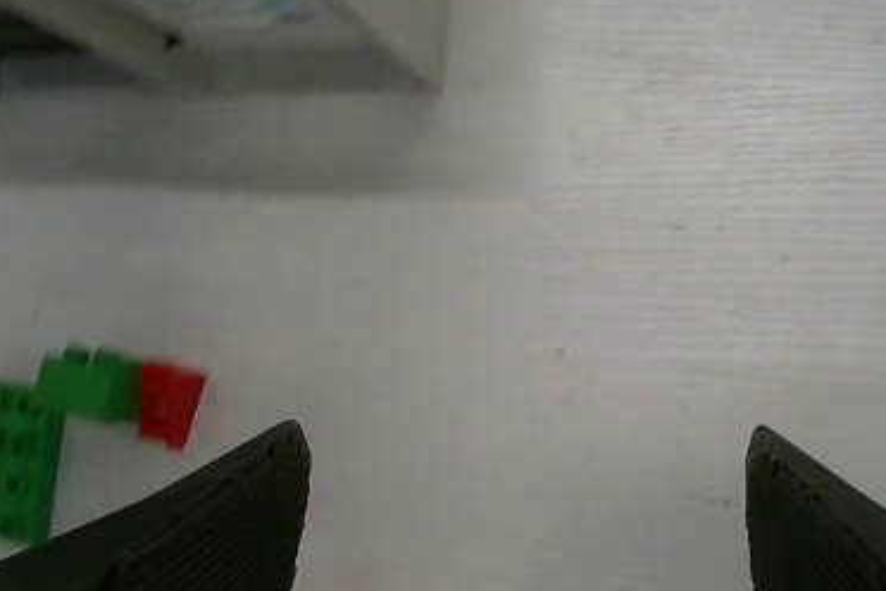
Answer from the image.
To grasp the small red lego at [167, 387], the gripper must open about 0.021 m.
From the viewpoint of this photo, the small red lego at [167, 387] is 0.349 m away.
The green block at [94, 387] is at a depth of 0.339 m.
